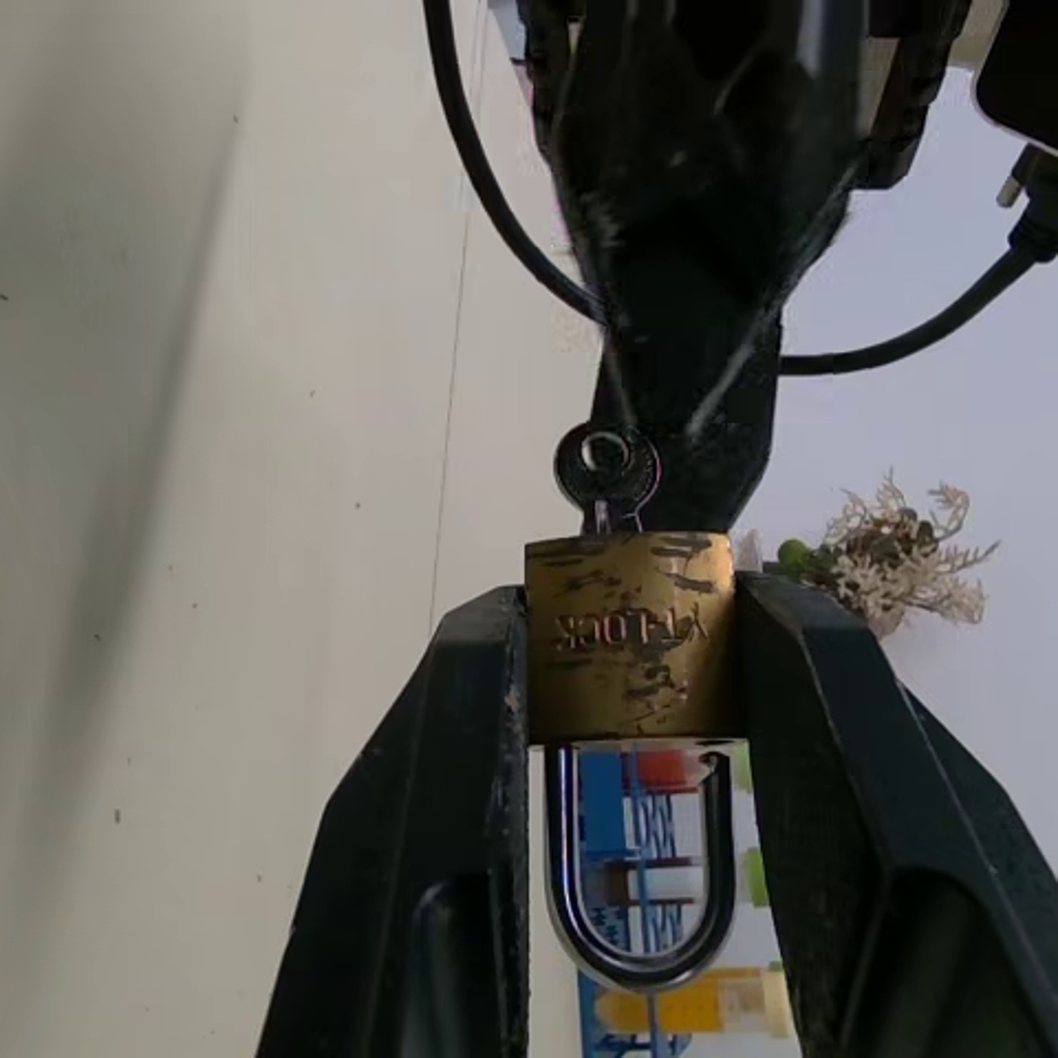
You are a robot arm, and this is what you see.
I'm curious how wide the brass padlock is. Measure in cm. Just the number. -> 2.1
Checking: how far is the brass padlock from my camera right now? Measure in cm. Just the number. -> 9.3
